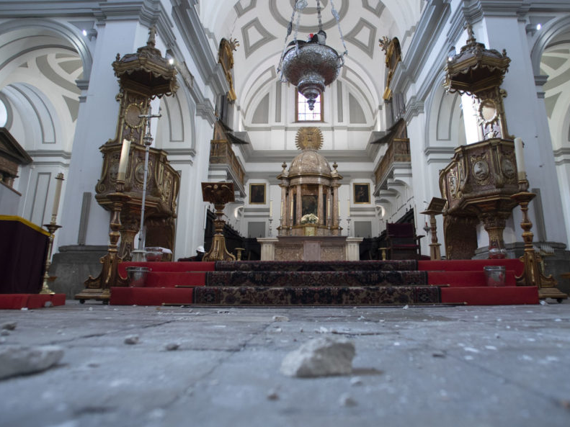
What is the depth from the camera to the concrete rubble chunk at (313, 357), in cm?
85.2
